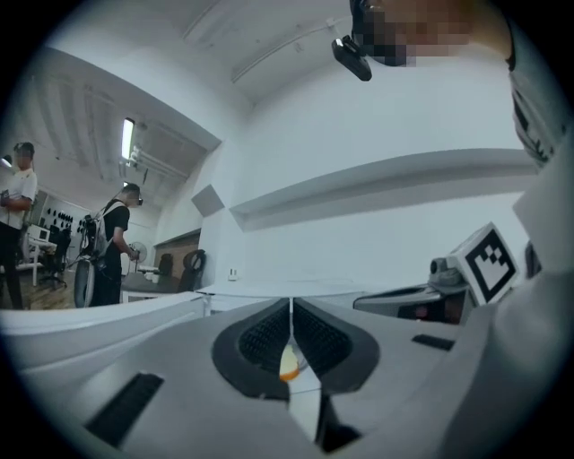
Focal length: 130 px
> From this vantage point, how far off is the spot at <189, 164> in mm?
~2373 mm
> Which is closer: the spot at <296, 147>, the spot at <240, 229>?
The spot at <296, 147>
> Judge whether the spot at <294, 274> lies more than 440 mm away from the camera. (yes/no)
Yes
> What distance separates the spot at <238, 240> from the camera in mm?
~992 mm
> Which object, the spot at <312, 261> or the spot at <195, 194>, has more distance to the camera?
The spot at <195, 194>
